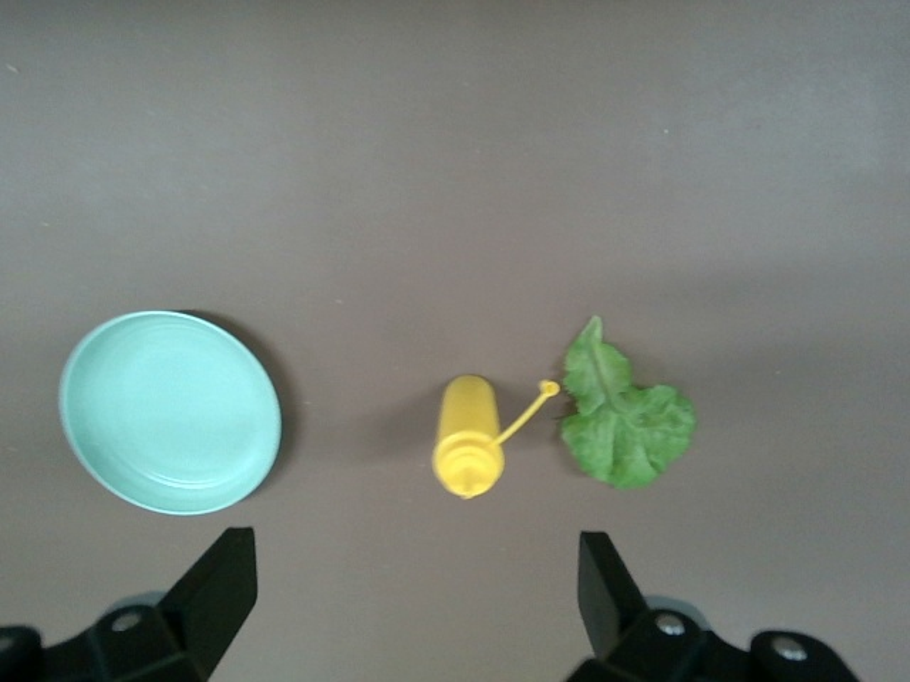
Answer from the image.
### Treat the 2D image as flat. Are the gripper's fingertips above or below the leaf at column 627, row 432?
In the 2D image, the gripper's fingertips are below the leaf at column 627, row 432.

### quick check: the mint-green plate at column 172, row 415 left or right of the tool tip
For the mint-green plate, it's left.

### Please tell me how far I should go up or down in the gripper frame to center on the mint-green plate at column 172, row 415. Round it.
Shift 0.05 m down.

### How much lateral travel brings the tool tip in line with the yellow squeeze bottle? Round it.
0.02 m to the right or so.

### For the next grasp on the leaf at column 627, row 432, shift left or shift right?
Right, judging by the image.

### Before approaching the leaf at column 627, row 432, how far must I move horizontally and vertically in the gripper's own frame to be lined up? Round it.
It's 0.17 m to the right and 0.06 m down.

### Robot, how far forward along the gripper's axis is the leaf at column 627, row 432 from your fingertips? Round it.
Roughly 0.34 m ahead of the tips.

